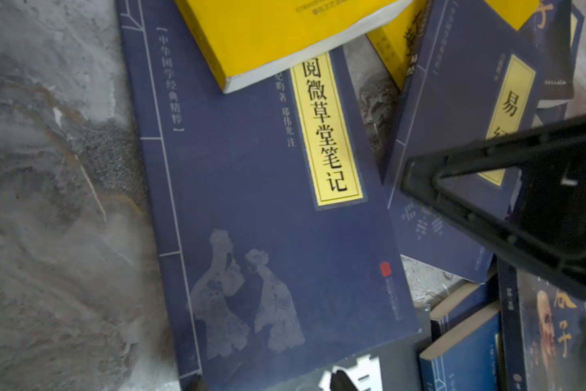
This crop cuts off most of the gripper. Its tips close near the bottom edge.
The yellow label at (328,144): left or right of the hand? Right.
In the gripper frame, what's the up/down move from the current aim to the yellow book at (260,24)? Up: 11.2 cm.
Distance of the navy book at (287,292) from the gripper fingertips? About 5.1 cm.
Along the approach axis, how far is the yellow book at (260,24) ahead of the jaws? About 10.6 cm.
How far should the fingers shift up or down, in the wrist frame, to be in line with the yellow label at (328,144)? Up: 5.6 cm.
